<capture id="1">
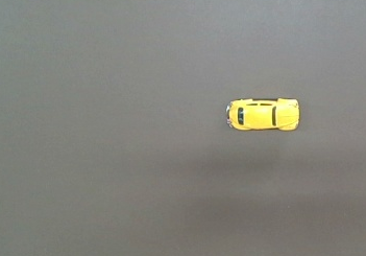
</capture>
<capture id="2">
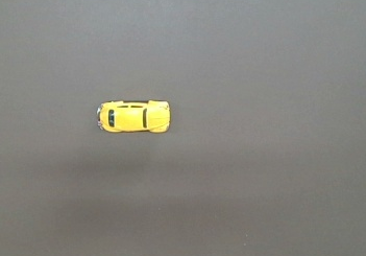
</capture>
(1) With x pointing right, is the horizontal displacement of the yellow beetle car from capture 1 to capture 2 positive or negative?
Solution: negative
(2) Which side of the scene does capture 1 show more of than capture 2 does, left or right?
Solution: left
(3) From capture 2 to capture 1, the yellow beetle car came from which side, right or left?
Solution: left
